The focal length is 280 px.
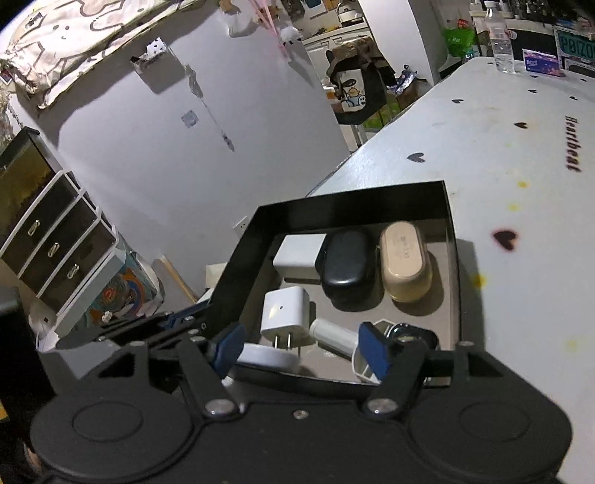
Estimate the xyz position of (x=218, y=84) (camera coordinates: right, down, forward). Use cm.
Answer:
(-33.2, -67.3, 88.4)

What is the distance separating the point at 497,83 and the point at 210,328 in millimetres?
773

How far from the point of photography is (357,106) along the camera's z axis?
4.180 ft

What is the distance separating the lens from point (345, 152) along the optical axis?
141.5 cm

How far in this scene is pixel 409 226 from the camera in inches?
9.04

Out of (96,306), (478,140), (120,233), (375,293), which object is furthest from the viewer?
(120,233)

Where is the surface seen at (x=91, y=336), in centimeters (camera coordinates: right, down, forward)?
(-15.4, 5.7, 15.2)

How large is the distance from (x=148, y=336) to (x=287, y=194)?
1.156 meters

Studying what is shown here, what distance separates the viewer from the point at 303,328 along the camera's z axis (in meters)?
0.230

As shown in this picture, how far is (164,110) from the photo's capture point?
2.643 feet

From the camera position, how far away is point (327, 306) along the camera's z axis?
25.9 cm

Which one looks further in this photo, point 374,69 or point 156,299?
point 374,69

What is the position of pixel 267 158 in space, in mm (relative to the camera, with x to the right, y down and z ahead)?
(-160, -435, 1148)

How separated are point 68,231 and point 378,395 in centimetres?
86.5

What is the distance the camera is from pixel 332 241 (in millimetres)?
270

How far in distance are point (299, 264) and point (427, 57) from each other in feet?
6.852

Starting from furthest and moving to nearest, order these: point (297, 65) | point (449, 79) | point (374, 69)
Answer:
point (374, 69) > point (297, 65) > point (449, 79)

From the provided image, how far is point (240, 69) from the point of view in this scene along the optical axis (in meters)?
0.909

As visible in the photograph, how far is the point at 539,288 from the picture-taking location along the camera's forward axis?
0.176 m

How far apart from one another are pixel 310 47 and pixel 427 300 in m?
2.826

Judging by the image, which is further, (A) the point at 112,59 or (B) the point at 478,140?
(A) the point at 112,59

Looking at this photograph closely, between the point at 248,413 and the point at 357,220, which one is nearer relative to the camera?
the point at 248,413

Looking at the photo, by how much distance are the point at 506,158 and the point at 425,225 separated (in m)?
0.198
